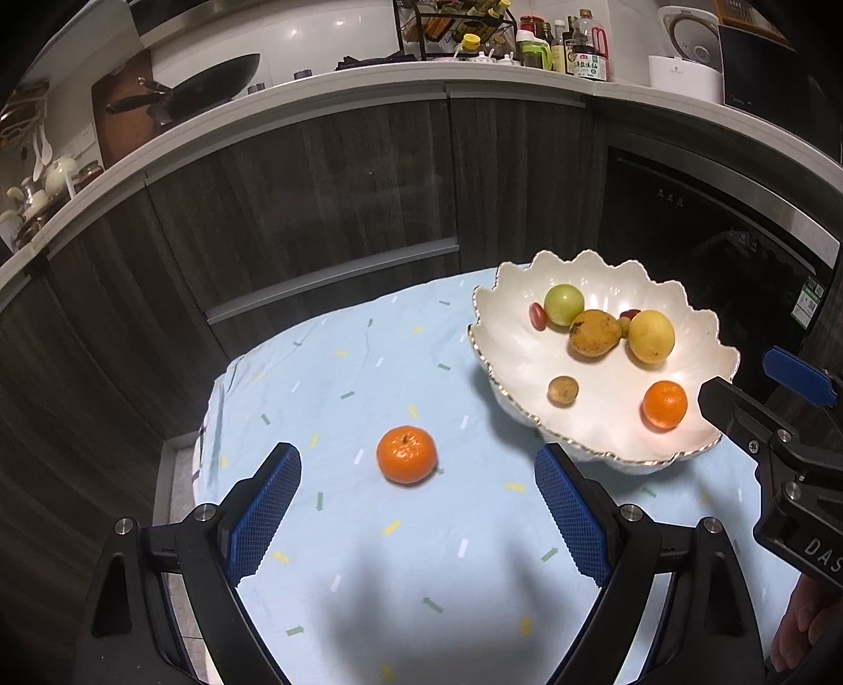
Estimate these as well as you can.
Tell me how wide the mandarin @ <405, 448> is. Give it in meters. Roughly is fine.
About 0.05 m across.
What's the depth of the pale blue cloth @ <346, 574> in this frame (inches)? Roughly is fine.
Looks like 8 in.
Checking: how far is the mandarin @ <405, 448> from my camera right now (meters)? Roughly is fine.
0.24 m or so.
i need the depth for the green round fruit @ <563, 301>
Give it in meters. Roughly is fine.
Approximately 0.32 m.
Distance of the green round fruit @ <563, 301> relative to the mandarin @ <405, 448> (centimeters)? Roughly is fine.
Best guess: 23 cm.
